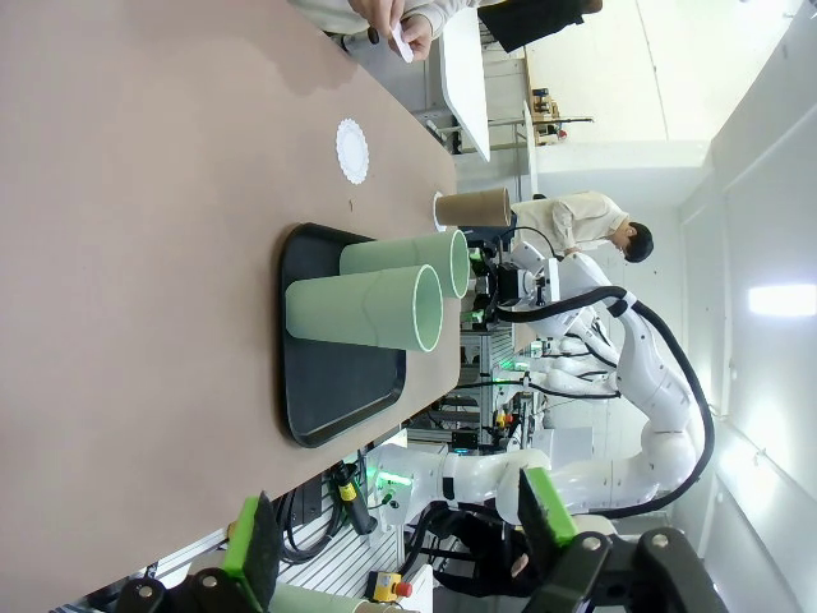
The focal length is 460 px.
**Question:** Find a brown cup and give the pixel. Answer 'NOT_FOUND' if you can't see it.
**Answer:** <474, 206>

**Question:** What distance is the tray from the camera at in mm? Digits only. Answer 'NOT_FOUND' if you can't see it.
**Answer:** 607

